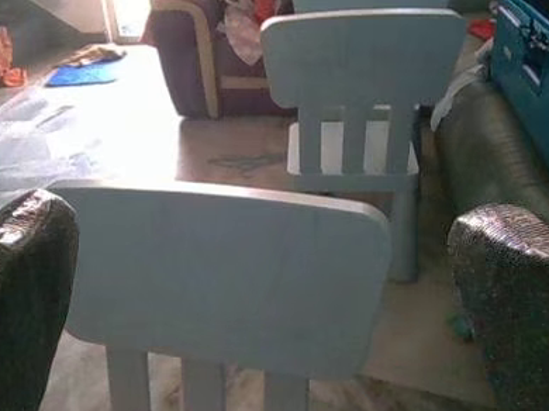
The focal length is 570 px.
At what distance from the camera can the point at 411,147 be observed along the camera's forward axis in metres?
1.288

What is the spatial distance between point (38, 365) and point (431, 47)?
1.112 meters

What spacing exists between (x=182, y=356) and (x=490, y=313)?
0.565 m

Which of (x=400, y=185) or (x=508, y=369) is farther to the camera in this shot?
(x=400, y=185)

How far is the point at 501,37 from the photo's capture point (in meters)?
1.208

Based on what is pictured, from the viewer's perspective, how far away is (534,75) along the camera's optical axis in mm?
1003

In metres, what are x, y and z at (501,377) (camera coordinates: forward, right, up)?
(0.090, 0.034, -0.026)

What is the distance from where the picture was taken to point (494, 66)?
4.104 feet

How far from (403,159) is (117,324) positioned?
81.9cm

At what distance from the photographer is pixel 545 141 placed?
0.923 meters

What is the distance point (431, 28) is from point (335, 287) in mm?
694

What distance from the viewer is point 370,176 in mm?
1290

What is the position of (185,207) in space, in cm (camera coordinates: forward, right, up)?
(55.7, -8.9, -0.1)

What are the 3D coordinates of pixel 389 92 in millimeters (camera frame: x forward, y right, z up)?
(1161, 225, 227)

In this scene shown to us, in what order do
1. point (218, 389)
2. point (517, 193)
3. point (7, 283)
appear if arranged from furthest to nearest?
point (517, 193)
point (218, 389)
point (7, 283)

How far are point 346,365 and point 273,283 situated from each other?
11.3cm

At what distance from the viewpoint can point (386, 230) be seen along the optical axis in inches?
20.93

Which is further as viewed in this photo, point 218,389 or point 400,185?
point 400,185

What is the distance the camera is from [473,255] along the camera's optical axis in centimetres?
9.7

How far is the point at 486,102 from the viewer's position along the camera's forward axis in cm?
122.7

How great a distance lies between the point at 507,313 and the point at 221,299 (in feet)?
1.670

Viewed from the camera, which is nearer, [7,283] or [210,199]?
[7,283]

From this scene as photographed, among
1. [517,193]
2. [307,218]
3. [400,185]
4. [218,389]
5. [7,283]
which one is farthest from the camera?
[400,185]
